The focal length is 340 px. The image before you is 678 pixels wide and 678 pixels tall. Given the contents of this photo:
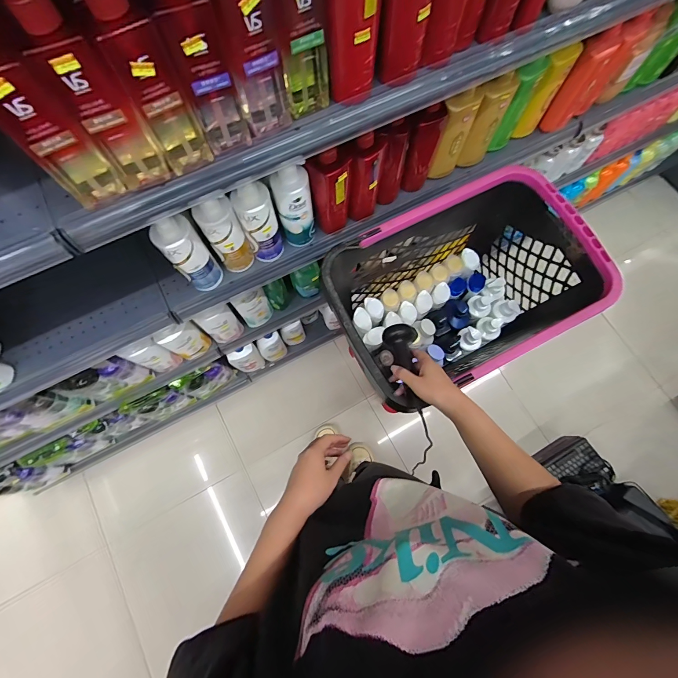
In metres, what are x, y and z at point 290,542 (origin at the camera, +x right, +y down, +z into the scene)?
(-0.064, 0.267, 0.443)

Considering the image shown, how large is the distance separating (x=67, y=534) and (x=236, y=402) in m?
0.95

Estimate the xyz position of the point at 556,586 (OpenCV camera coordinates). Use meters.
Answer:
(0.170, 0.192, 0.264)

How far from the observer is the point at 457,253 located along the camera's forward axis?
0.96 meters

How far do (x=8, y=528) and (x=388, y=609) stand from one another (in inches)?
74.11

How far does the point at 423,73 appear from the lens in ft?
1.74

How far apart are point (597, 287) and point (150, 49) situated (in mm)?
870

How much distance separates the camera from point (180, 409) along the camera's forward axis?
1316mm

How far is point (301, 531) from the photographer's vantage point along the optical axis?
0.46 m

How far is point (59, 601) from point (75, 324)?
57.03 inches

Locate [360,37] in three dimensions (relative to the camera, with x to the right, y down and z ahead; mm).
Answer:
(28, -387, 434)

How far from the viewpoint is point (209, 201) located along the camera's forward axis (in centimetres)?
61.5

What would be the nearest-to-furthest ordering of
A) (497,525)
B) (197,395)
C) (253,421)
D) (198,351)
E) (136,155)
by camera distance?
1. (497,525)
2. (136,155)
3. (198,351)
4. (197,395)
5. (253,421)

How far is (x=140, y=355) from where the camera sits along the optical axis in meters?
0.93

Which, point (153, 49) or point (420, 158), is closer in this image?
point (153, 49)

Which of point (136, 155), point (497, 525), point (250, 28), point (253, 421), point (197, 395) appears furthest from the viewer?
point (253, 421)

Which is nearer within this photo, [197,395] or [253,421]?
[197,395]

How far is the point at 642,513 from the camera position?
1.11 meters

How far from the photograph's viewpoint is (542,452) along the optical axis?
54.24 inches

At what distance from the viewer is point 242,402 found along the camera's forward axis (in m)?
1.45

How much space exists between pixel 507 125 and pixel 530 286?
1.310 feet

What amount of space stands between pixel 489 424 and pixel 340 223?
0.56 meters

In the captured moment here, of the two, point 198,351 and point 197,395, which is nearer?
point 198,351
